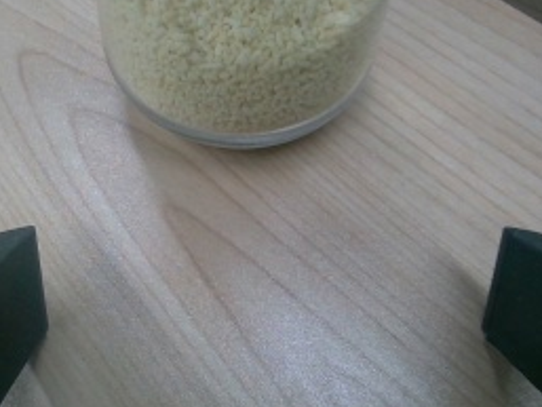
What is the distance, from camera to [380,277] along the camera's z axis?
0.373ft

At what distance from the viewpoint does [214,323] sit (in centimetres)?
10.4

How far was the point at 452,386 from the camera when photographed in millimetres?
103

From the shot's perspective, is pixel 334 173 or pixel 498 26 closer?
pixel 334 173

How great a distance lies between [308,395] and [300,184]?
0.052 metres

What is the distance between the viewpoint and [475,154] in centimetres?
13.4

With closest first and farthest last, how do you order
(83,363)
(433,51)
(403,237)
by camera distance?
(83,363)
(403,237)
(433,51)

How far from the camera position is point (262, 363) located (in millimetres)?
101

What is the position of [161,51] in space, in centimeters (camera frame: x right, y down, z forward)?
(-2.3, -3.2, 9.6)

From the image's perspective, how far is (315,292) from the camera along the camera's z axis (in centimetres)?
11.0

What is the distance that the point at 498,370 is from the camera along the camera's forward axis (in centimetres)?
10.6

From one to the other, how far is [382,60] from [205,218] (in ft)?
0.255

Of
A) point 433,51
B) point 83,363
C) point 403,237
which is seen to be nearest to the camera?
point 83,363

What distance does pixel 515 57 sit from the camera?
0.504 ft

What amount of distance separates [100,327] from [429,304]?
0.252 feet

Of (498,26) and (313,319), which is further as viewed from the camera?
(498,26)

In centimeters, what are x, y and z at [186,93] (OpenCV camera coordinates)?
(-1.9, -2.5, 10.2)

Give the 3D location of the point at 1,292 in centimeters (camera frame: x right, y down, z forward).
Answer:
(-4.3, 1.4, 6.8)

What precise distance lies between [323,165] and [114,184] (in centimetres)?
5.6

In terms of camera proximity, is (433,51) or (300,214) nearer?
(300,214)

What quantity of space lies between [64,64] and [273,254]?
8.7 centimetres

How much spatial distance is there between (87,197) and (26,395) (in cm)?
4.9

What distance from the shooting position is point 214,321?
0.341ft
